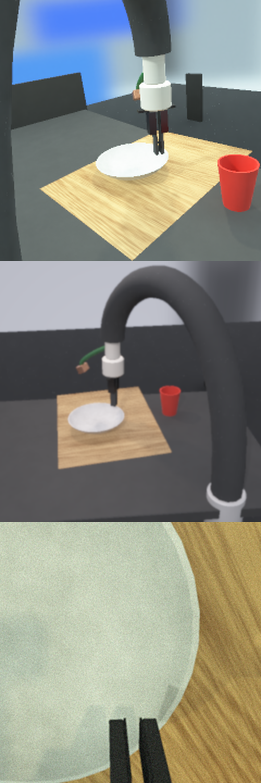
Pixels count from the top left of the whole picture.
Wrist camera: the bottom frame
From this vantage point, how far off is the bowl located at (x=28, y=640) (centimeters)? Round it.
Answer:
That's 17 cm.
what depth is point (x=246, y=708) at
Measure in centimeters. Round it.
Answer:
20 cm from the camera.
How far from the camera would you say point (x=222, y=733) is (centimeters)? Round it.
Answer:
The depth is 21 cm.
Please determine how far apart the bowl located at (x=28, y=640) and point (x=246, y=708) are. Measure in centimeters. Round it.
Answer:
It's about 15 cm.
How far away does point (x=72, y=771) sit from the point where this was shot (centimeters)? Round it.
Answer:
Somewhere near 18 cm.
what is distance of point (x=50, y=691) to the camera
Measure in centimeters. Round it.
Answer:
Around 18 cm.
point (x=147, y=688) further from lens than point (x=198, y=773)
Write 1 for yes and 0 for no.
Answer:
0
